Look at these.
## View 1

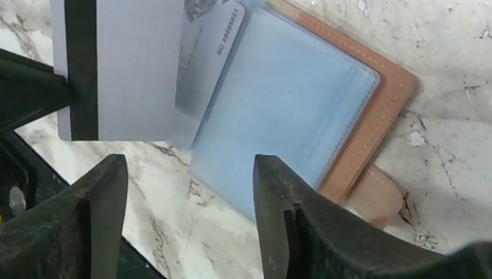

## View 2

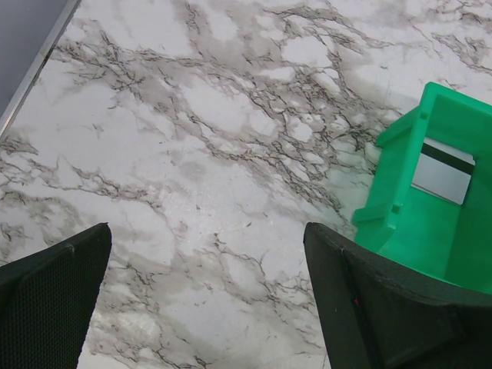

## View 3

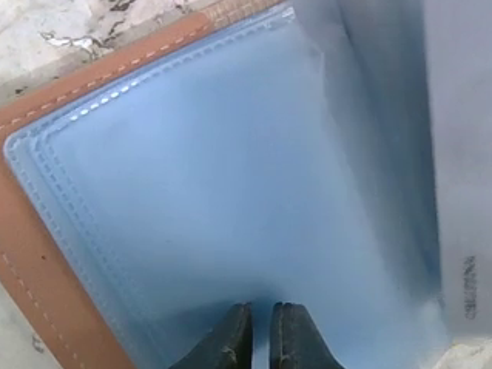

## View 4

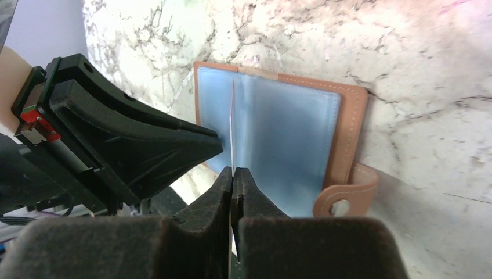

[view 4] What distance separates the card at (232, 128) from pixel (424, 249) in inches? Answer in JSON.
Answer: {"estimate_in": 5.8}
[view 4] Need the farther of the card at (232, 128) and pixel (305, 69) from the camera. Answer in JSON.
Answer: {"estimate": "card at (232, 128)"}
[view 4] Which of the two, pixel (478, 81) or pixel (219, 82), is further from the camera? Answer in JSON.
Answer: {"estimate": "pixel (219, 82)"}
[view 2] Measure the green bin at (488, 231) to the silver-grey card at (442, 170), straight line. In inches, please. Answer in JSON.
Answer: {"estimate_in": 3.1}
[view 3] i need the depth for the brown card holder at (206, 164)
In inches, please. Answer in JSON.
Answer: {"estimate_in": 5.3}
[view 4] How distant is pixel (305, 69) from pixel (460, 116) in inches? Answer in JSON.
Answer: {"estimate_in": 3.2}
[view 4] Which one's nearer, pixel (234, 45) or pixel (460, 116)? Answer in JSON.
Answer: {"estimate": "pixel (460, 116)"}
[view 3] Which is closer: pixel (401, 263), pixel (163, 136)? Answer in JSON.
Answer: {"estimate": "pixel (163, 136)"}
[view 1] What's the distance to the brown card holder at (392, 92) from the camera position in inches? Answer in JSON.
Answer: {"estimate_in": 7.2}
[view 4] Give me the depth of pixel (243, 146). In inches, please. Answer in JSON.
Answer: {"estimate_in": 7.9}
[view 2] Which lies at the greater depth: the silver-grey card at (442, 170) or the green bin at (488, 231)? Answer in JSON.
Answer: {"estimate": "silver-grey card"}
